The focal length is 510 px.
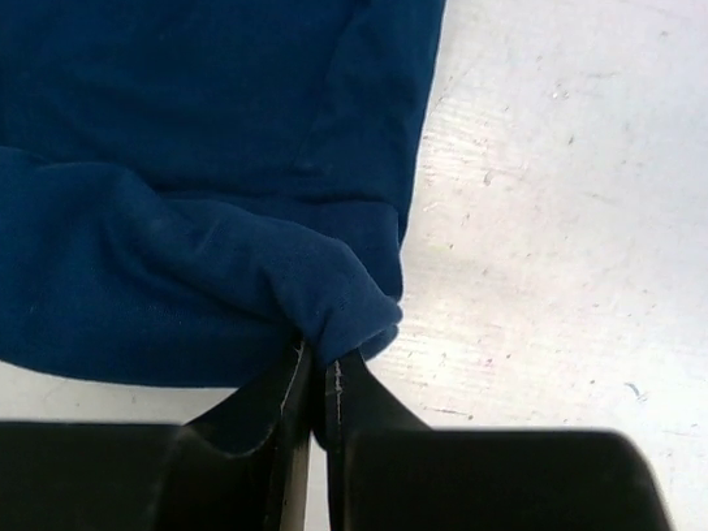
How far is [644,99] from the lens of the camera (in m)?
0.266

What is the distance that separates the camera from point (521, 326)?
28.1 cm

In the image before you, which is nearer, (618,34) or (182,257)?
(182,257)

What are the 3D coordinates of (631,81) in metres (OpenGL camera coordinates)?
(0.142, 0.094, -0.263)

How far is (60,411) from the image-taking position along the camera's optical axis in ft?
0.865

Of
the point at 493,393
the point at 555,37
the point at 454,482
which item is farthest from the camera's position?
the point at 493,393

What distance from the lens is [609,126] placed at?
10.48 inches

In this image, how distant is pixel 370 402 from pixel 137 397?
21.8 centimetres

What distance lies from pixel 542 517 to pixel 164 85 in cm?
24.7

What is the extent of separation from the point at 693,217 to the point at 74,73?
1.054 ft

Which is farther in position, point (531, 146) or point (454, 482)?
point (531, 146)

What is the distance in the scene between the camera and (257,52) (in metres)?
0.235

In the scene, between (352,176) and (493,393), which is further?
(493,393)

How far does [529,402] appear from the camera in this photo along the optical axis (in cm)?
28.9

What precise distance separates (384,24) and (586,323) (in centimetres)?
18.9

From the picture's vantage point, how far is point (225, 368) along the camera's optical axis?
0.145 meters

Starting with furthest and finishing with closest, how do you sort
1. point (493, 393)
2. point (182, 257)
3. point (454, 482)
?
point (493, 393)
point (182, 257)
point (454, 482)

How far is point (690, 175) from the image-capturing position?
27.5 cm

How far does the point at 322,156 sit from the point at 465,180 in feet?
0.247

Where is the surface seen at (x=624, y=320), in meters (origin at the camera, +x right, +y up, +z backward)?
(0.151, -0.031, -0.286)

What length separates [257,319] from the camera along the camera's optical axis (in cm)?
14.3

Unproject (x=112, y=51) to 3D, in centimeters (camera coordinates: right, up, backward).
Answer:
(-10.9, 9.7, -23.0)

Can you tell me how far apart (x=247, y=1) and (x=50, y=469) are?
241 mm
